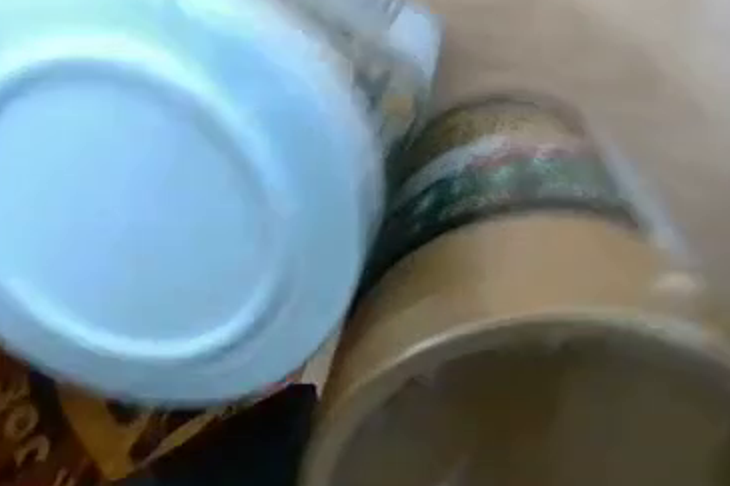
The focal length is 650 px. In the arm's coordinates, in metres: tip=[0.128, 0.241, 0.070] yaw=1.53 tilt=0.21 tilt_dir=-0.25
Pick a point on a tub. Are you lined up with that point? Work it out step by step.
Tub: pixel (557, 465)
Spot straight below the gripper: (511, 406)
Gap right in the picture ~ 0.003 m
Gap up in the picture ~ 0.016 m, after correcting for the viewing angle (in raw pixels, the point is below the landing spot)
Picture right, in the arm's axes = (cos(yaw), sin(yaw)) = (cos(1.53), sin(1.53)) = (0.041, 0.999)
Picture up, in the arm's axes = (-sin(yaw), cos(yaw)) = (-0.999, 0.041)
Move = gap right * picture right + gap up * picture up = 0.003 * (0.041, 0.999) + 0.016 * (-0.999, 0.041) = (-0.016, 0.004) m
Target = tip + move = (0.128, 0.241) + (-0.016, 0.004) = (0.112, 0.245) m
Distance to move = sqrt((-0.016)**2 + 0.004**2) = 0.016 m
Lined up (within 0.02 m)? 0.016 < 0.02, so yes
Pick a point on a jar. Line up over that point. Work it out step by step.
Jar: pixel (137, 175)
Spot straight below the gripper: (511, 406)
Gap right in the picture ~ -0.038 m
Gap up in the picture ~ 0.051 m
Picture right, in the arm's axes = (cos(yaw), sin(yaw)) = (cos(1.53), sin(1.53)) = (0.041, 0.999)
Picture up, in the arm's axes = (-sin(yaw), cos(yaw)) = (-0.999, 0.041)
Move = gap right * picture right + gap up * picture up = -0.038 * (0.041, 0.999) + 0.051 * (-0.999, 0.041) = (-0.053, -0.036) m
Target = tip + move = (0.128, 0.241) + (-0.053, -0.036) = (0.075, 0.205) m
Distance to move = sqrt((-0.053)**2 + (-0.036)**2) = 0.064 m
Lined up before the move (within 0.02 m)? 0.064 >= 0.02, so no
